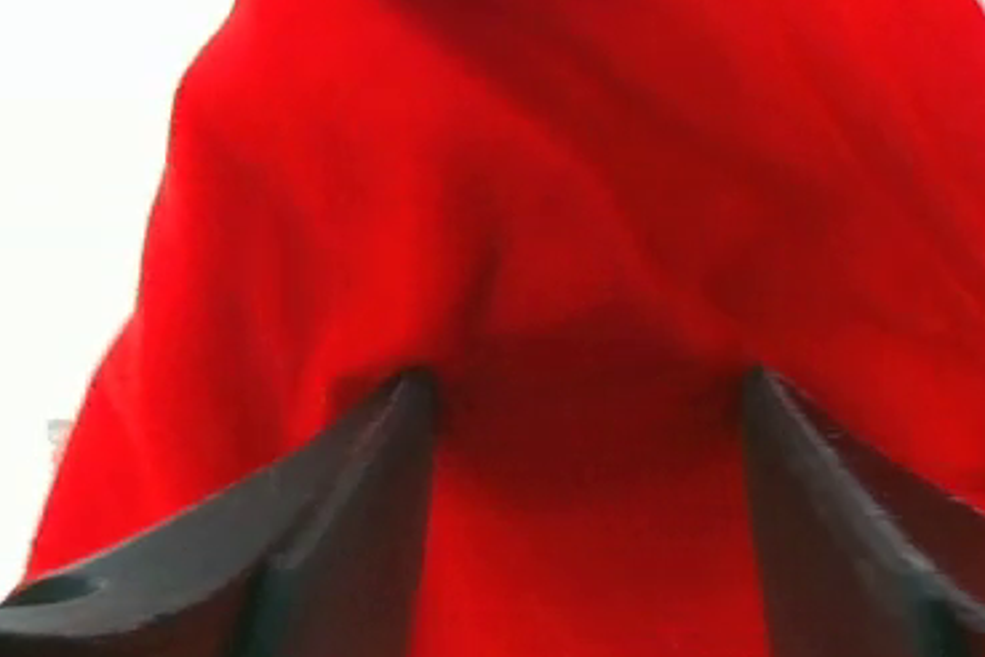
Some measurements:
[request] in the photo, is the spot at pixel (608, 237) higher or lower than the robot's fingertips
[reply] higher
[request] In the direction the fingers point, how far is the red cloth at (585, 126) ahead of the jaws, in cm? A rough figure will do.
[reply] 2 cm
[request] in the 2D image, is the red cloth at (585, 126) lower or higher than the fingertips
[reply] higher
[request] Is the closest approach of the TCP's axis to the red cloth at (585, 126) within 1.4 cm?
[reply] no
